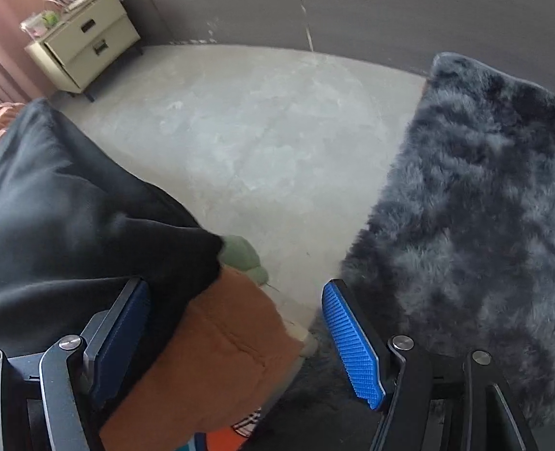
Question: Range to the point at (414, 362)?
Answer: about 7.1 cm

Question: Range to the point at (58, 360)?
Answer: about 5.9 cm

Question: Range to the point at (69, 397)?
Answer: about 4.9 cm

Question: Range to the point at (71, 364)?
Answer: about 6.0 cm

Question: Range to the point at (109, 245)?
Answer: about 10.8 cm

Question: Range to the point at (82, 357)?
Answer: about 6.5 cm

